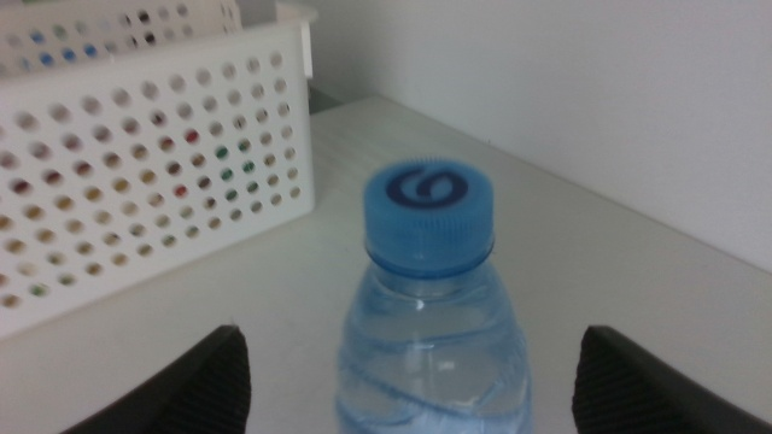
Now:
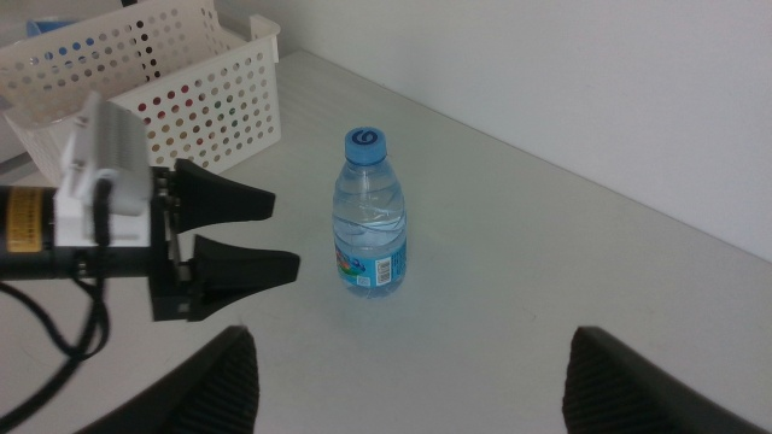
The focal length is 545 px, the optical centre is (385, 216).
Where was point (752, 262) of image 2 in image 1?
out of view
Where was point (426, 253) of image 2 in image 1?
out of view
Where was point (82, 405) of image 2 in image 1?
out of view
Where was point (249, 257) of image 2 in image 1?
moved
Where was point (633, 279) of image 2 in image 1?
out of view
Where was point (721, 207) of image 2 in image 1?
out of view
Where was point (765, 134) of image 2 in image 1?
out of view
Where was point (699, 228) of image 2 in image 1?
out of view
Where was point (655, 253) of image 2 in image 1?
out of view
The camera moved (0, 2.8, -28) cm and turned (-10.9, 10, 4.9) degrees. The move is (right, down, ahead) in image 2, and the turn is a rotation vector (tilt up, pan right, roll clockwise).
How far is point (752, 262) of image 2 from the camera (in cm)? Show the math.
Match in image 1: out of view, so can't triangulate
Depth ≈ 54.5 cm
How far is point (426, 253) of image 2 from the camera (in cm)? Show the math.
Match in image 1: out of view, so can't triangulate
Depth ≈ 55.6 cm
